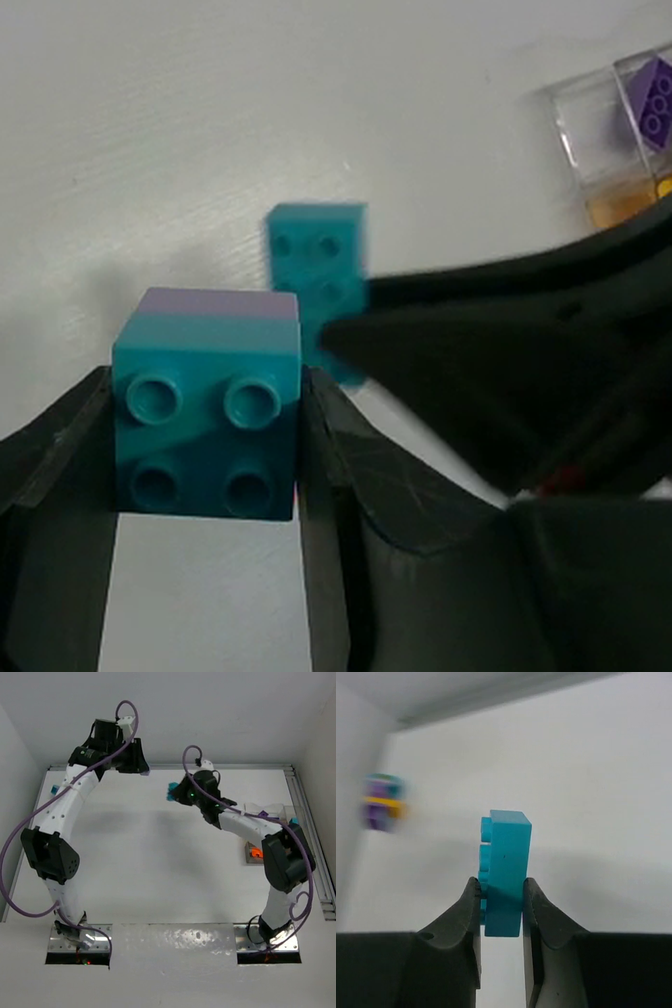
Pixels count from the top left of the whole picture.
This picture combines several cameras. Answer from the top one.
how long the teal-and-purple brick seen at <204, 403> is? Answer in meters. Roughly 0.044 meters.
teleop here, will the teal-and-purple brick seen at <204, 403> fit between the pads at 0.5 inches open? No
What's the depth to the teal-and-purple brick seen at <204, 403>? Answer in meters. 0.123 meters, roughly.
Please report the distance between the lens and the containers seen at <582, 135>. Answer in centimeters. Approximately 54.3 centimeters.
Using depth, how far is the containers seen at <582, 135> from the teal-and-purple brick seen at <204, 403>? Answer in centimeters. Looks like 51.1 centimeters.
